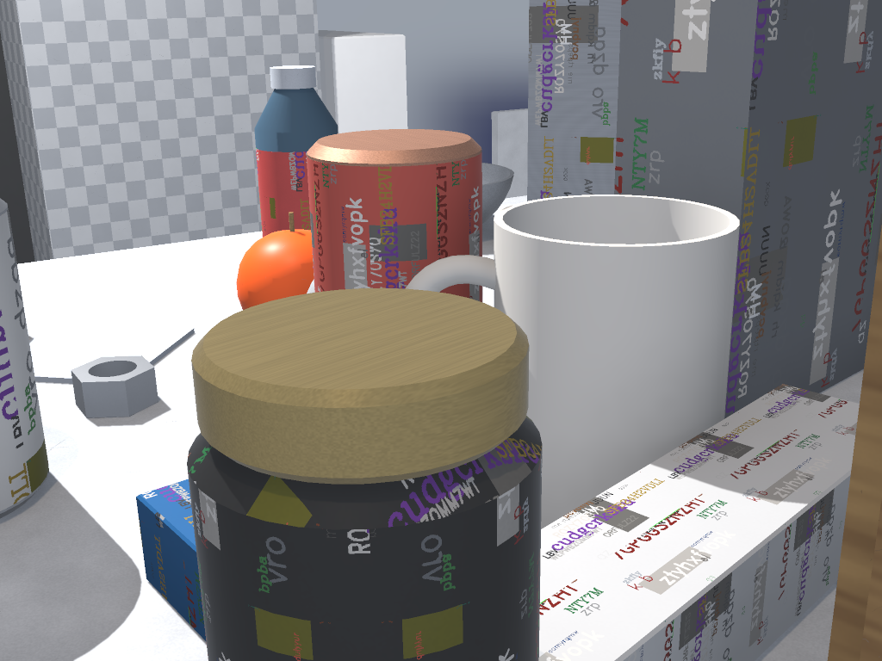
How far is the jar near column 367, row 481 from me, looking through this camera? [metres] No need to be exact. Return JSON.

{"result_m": 0.15}

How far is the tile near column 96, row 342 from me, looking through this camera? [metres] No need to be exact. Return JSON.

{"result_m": 0.53}

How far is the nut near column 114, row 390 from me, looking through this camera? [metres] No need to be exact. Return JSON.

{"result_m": 0.44}

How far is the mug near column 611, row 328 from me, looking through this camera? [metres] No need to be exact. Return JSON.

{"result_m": 0.31}

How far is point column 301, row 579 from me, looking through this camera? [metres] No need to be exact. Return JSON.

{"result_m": 0.15}

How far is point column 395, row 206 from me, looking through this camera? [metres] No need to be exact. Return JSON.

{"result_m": 0.35}

